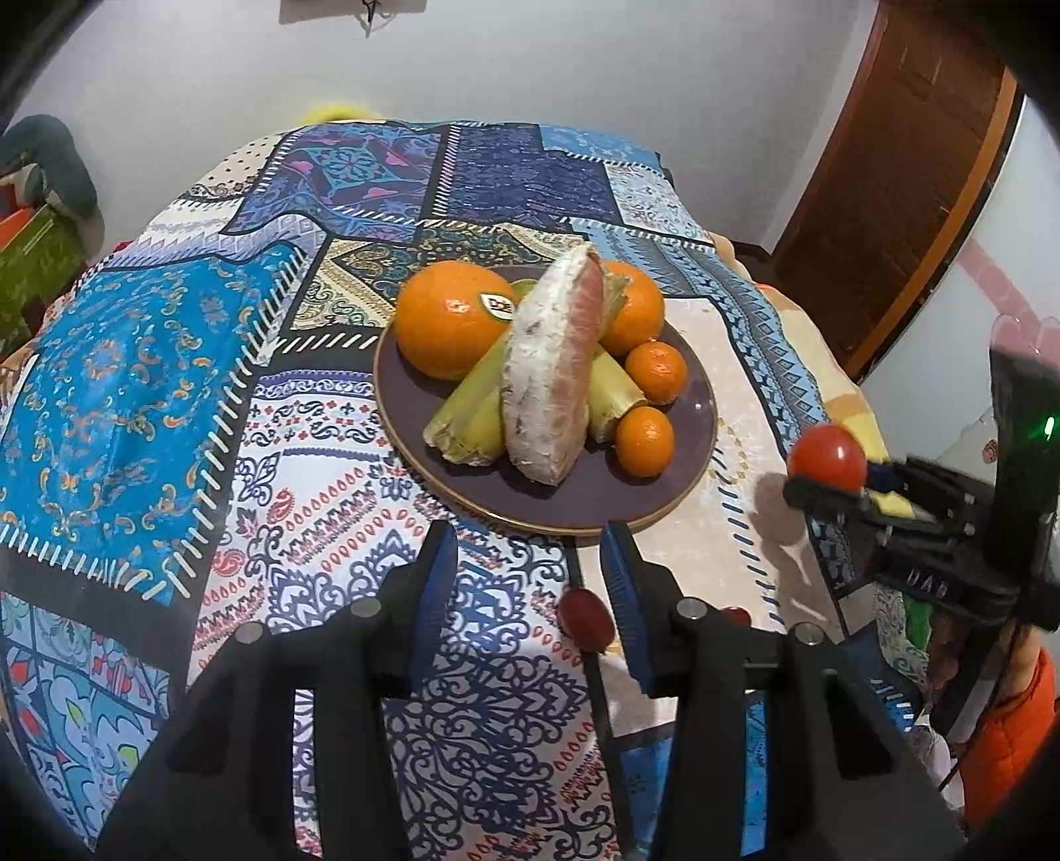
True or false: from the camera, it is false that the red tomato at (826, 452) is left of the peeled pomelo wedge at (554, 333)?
true
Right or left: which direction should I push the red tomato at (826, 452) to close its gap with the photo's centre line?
left
